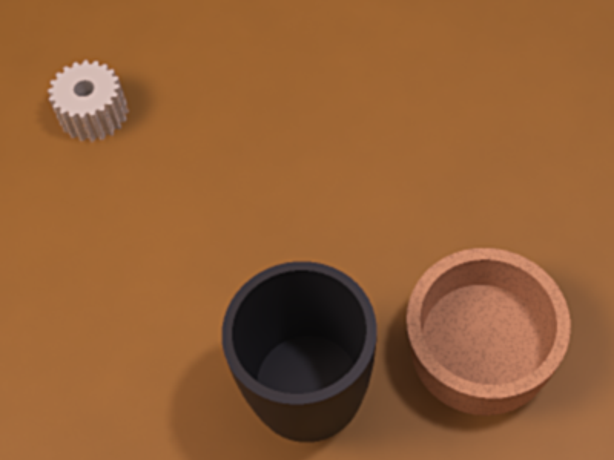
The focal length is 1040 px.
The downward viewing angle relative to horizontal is 61°.
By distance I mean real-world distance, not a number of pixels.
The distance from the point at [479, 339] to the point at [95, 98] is 19 cm.
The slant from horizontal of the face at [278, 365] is 0°.
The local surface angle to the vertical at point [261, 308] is 3°.
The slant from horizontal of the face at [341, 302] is 87°.
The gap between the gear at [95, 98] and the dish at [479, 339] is 15 cm.
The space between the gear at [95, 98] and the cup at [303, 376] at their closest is 12 cm.
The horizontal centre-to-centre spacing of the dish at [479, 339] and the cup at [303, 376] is 7 cm.
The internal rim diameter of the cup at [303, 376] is 4 cm.
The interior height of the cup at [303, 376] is 5 cm.
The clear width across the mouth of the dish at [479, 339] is 5 cm.
